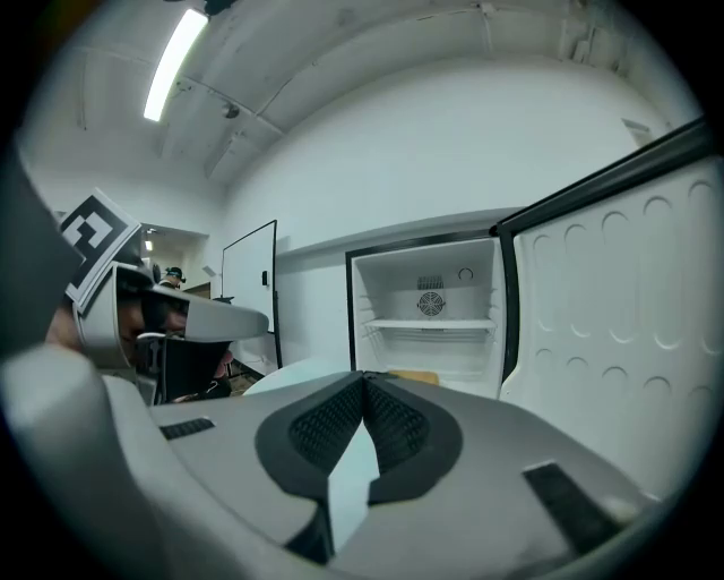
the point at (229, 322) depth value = 0.11 metres
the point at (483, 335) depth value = 0.48 metres
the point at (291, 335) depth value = 1.55 metres
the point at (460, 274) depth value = 0.52 metres
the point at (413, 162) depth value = 0.86 metres
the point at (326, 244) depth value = 1.22 metres
